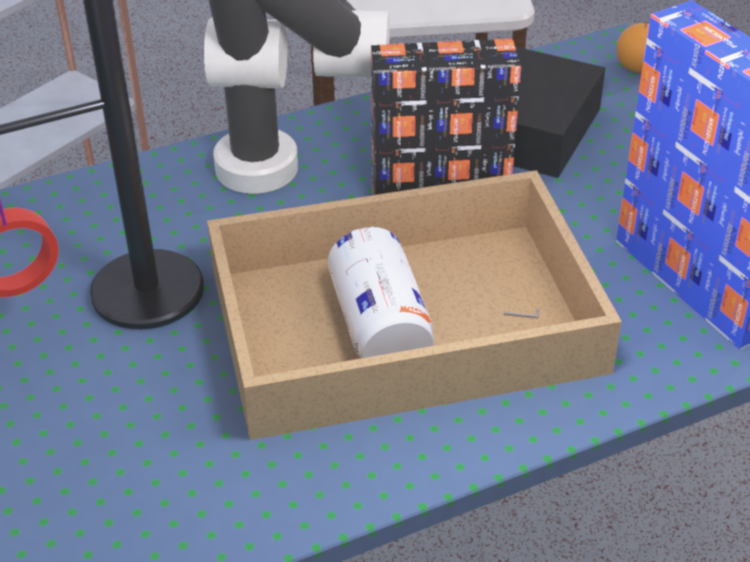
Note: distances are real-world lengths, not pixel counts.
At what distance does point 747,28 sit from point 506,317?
7.200 feet

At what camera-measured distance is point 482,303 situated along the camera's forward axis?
138.7 cm

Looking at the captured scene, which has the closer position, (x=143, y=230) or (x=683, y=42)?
(x=683, y=42)

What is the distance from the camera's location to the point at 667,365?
51.85 inches

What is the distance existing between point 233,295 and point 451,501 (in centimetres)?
30.8

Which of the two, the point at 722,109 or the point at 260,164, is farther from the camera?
the point at 260,164

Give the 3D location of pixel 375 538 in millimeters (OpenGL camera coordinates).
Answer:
(0, -239, -1170)

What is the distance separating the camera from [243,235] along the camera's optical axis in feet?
4.577

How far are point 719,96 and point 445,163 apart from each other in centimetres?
34.1

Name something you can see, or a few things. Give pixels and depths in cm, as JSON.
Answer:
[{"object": "jar", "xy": [379, 294], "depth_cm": 127.6}]

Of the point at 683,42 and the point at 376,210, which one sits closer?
the point at 683,42

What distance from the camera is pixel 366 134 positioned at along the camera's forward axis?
1.636 metres

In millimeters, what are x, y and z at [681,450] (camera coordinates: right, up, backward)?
(536, -296, -2208)

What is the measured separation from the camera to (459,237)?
1472 mm

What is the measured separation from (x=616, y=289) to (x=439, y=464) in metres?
0.325

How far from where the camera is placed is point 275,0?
4.448 feet

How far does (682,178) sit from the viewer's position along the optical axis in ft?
4.325

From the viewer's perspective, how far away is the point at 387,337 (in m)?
1.260
